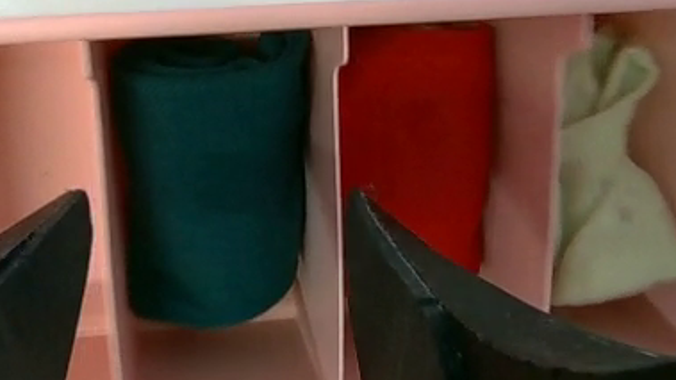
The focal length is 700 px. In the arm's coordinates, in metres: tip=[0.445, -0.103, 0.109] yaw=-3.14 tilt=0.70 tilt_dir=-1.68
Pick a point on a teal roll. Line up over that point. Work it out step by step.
Teal roll: pixel (211, 109)
Spot straight below the gripper: (206, 164)
Gap right in the picture ≈ 0.001 m
Gap up in the picture ≈ 0.016 m
Picture right, in the arm's axes = (cos(yaw), sin(yaw)) = (cos(-3.14), sin(-3.14)) = (-1.000, -0.002)
Picture up, in the arm's axes = (-sin(yaw), cos(yaw)) = (0.002, -1.000)
Move = gap right * picture right + gap up * picture up = 0.001 * (-1.000, -0.002) + 0.016 * (0.002, -1.000) = (-0.001, -0.016) m
Goal = tip + move = (0.445, -0.103) + (-0.001, -0.016) = (0.444, -0.119) m
Length of the move = sqrt((-0.001)^2 + (-0.016)^2) = 0.016 m
Lined up before the move (within 0.02 m)? 0.016 < 0.02, so yes
